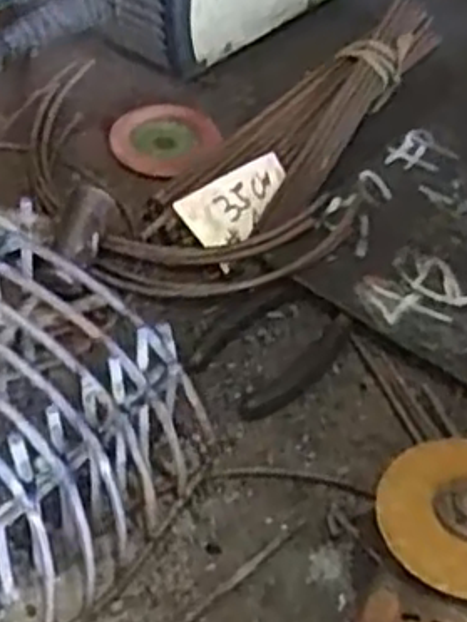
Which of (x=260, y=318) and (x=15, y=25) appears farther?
(x=15, y=25)

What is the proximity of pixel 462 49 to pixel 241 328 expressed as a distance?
1.271 ft

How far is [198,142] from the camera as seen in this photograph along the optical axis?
724mm

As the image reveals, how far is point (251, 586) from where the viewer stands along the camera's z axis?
19.85 inches

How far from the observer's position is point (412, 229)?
26.07 inches

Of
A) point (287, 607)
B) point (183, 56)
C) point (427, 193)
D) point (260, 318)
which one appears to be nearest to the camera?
point (287, 607)

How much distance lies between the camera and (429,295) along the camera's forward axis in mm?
624

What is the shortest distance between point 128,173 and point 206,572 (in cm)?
31.5

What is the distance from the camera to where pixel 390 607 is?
429 millimetres

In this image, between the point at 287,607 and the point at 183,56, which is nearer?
the point at 287,607

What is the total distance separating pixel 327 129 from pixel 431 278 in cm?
15.6

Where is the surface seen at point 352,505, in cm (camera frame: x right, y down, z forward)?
(6.2, 10.1, 54.2)

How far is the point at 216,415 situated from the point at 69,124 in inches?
10.97

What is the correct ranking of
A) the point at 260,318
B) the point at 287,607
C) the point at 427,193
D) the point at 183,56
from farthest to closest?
the point at 183,56
the point at 427,193
the point at 260,318
the point at 287,607

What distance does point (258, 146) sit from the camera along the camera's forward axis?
2.272ft

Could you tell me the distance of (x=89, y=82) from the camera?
77.8 centimetres

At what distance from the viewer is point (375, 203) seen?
0.678m

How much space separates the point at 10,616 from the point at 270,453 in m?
0.161

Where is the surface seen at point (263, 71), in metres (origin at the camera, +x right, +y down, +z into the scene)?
(0.027, -0.211, 0.840)

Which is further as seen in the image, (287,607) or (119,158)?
(119,158)

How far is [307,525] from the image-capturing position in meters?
0.531

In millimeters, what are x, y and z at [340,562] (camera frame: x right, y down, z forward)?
(53, 125, 519)

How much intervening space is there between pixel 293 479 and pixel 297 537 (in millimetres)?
35
